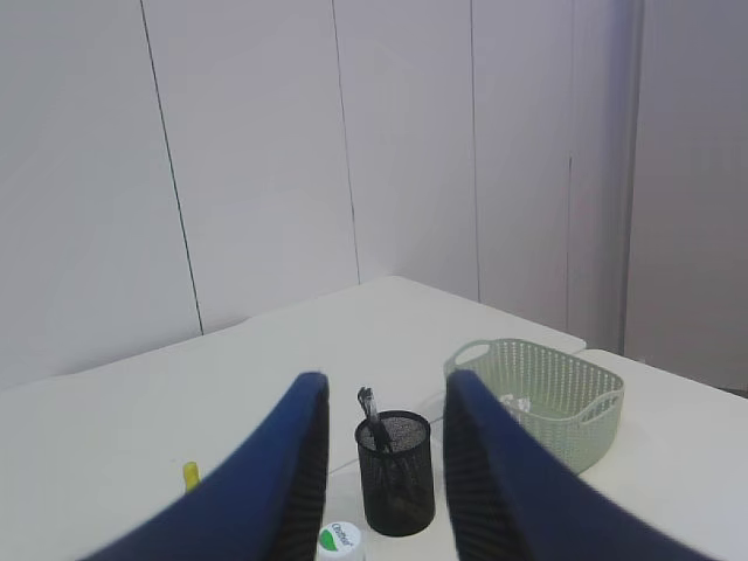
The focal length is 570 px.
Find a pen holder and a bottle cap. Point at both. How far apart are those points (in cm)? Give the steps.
Pen holder: pixel (395, 473), depth: about 59.7 cm
Bottle cap: pixel (339, 542), depth: about 37.2 cm
Offset in the image plane: about 5.9 cm
Depth offset = 59.7 - 37.2 = 22.5 cm
Distance = sqrt(offset in the image plane^2 + depth offset^2) = sqrt(5.9^2 + 22.5^2) = 23.3 cm
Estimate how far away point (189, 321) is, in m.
1.224
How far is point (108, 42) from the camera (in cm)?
101.2
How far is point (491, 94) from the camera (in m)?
1.557
